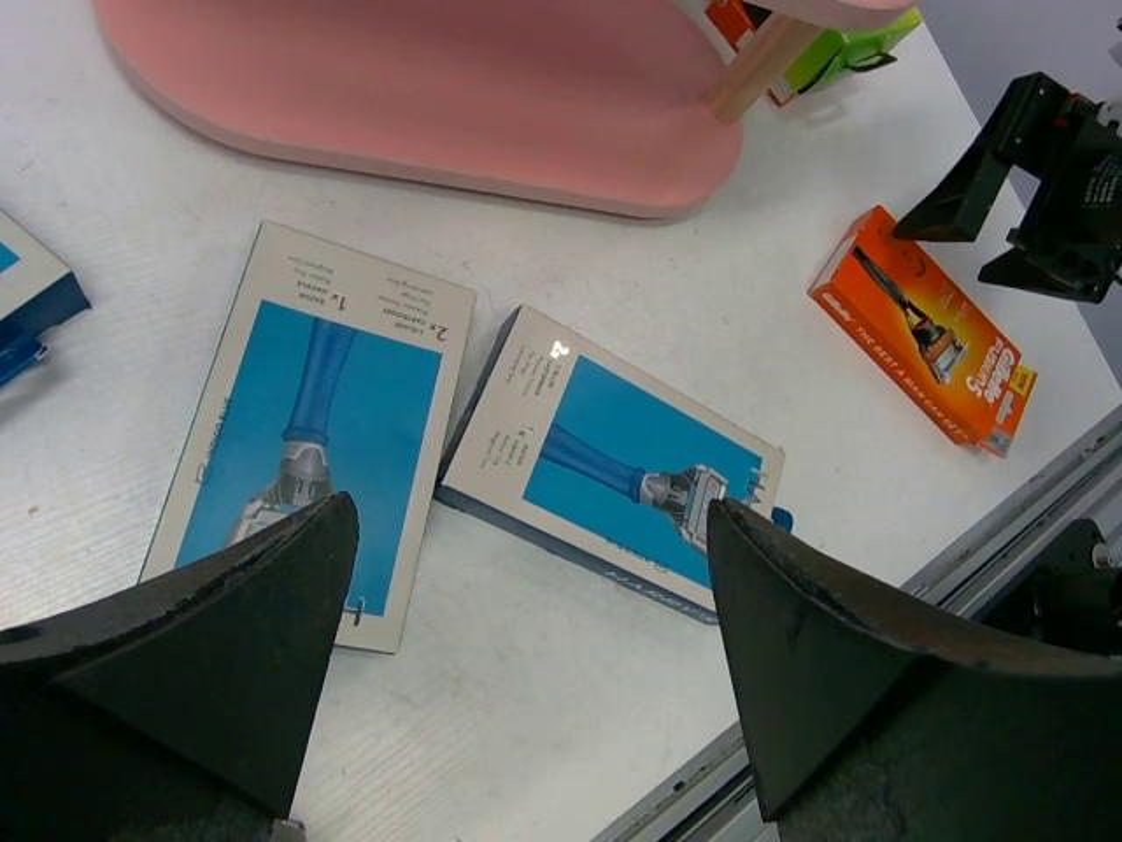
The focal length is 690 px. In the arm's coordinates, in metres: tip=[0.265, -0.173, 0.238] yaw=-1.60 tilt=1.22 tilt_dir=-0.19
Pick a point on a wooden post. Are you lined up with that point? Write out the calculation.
Wooden post: at (784, 35)
Spot straight below the gripper: (388, 575)
Error right in the picture ≈ 0.195 m
Error up in the picture ≈ 0.321 m
Picture right, in the arm's axes = (cos(yaw), sin(yaw)) = (cos(-1.60), sin(-1.60)) = (-0.029, -1.000)
Picture up, in the arm's axes = (-sin(yaw), cos(yaw)) = (1.000, -0.029)
Move = error right · picture right + error up · picture up = 0.195 · (-0.029, -1.000) + 0.321 · (1.000, -0.029) = (0.315, -0.204) m
New position = tip + move = (0.265, -0.173) + (0.315, -0.204) = (0.580, -0.377) m
Distance to move = √(0.315² + (-0.204)²) = 0.375 m
Lined up (within 0.02 m)? 0.375 ≥ 0.02, so no
